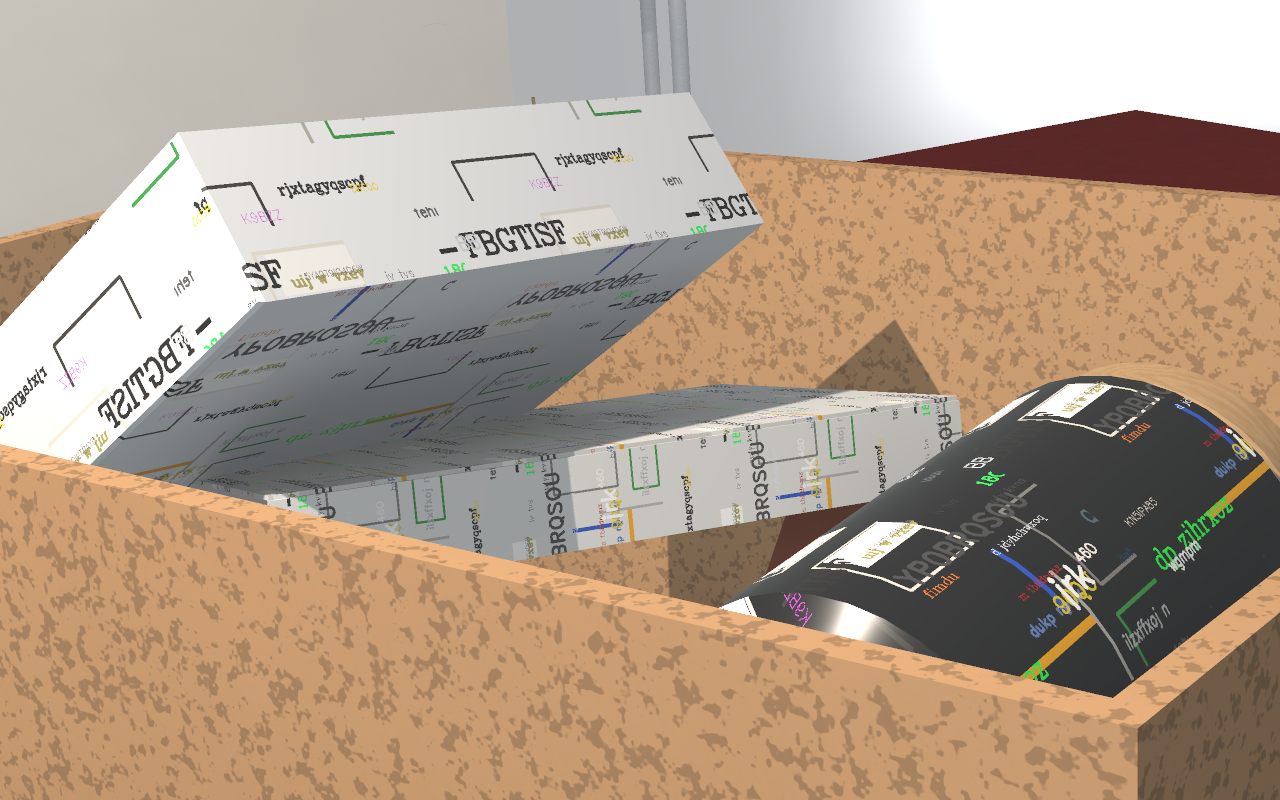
[INFO] the surface at x=886, y=470 or the box at x=361, y=281 in front: the box at x=361, y=281
[INFO] depth reading for the book at x=617, y=468: 20 in
[INFO] the surface at x=503, y=350 distance from lens: 22 in
